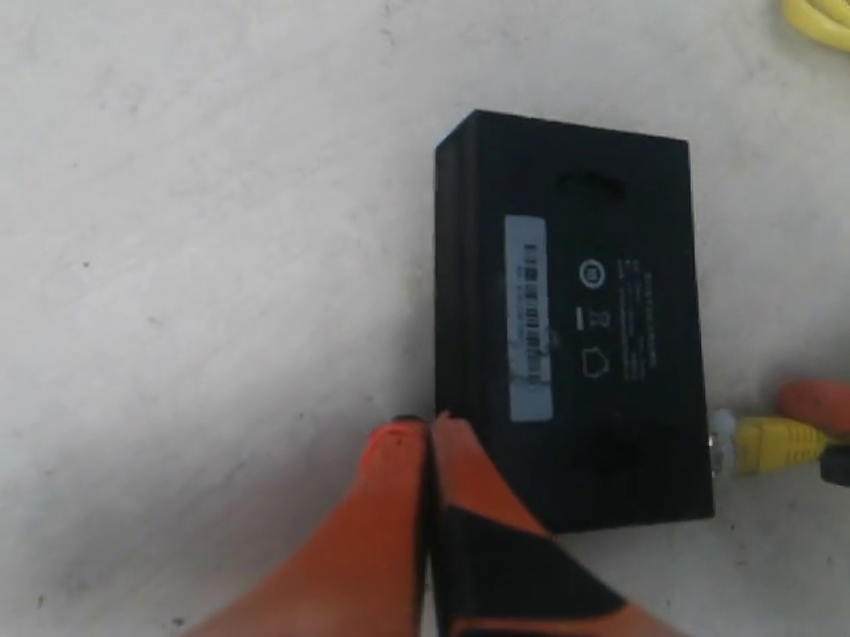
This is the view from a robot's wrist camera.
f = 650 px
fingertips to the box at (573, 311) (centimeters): 2.8 right, 2.3 up, 1.8 forward
